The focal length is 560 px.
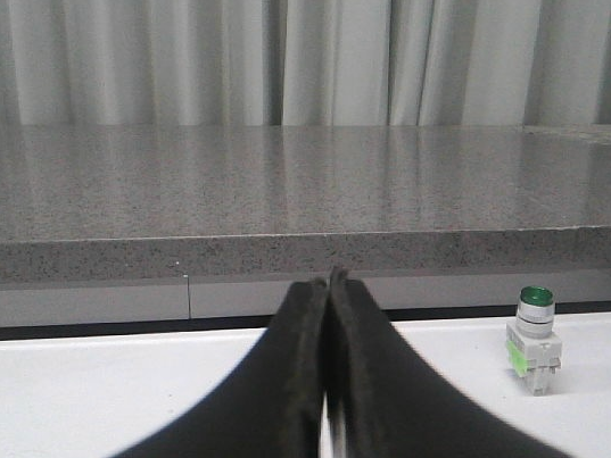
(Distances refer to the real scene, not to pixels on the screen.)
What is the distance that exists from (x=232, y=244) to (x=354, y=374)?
43.8 centimetres

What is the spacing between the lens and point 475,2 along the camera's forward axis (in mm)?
1103

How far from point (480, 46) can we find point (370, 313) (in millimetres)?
1161

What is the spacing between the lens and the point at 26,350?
518mm

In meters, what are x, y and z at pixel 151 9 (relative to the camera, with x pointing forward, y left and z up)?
(1.035, 0.288, 0.411)

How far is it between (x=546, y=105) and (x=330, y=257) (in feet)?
2.908

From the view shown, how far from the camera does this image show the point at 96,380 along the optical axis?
475 mm

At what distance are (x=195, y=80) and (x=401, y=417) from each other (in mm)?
1070

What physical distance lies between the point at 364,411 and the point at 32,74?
3.775 feet

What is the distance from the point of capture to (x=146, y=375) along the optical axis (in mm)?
480

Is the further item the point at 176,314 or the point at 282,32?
the point at 282,32

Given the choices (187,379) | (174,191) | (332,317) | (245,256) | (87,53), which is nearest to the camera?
(332,317)

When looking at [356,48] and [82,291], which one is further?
[356,48]

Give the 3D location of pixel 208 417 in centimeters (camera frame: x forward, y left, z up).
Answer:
(7.1, 1.2, -2.3)

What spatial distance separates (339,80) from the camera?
3.607 feet

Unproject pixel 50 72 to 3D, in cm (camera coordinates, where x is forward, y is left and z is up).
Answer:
(106.7, 48.4, 29.9)

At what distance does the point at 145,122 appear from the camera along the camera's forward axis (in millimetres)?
1122

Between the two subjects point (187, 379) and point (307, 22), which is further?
point (307, 22)

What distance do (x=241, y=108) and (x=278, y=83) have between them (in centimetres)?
8.9

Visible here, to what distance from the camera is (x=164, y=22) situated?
1.039 metres

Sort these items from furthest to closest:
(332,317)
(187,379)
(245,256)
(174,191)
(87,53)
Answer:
(87,53), (174,191), (245,256), (187,379), (332,317)

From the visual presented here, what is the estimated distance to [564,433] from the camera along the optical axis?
40.6cm

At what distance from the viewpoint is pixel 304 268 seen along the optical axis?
1.732ft
